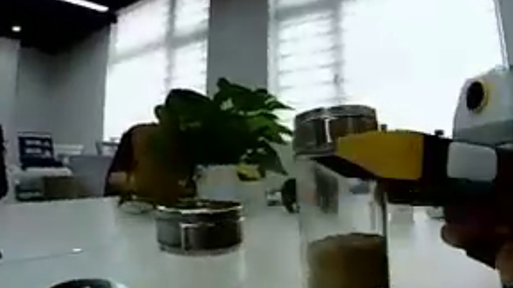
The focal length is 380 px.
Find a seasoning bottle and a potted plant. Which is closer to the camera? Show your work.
Seasoning bottle: at (341, 207), depth ≈ 20.6 cm
Potted plant: at (225, 136), depth ≈ 97.1 cm
Depths: 20.6 < 97.1
Closer to the camera: seasoning bottle
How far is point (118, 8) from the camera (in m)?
4.06
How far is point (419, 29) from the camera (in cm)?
234.0
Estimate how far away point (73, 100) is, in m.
4.47
